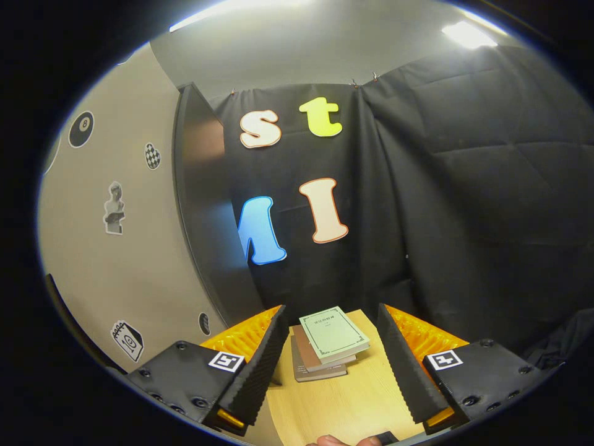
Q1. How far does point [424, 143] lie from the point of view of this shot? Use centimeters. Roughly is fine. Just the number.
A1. 40

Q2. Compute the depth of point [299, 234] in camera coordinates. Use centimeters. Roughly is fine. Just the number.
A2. 59

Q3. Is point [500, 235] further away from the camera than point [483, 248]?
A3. No

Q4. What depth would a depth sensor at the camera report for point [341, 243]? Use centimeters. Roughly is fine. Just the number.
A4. 61

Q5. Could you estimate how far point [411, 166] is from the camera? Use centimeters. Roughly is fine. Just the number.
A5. 47

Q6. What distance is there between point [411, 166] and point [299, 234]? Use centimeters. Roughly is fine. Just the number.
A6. 40

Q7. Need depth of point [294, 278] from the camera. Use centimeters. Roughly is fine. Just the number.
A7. 60

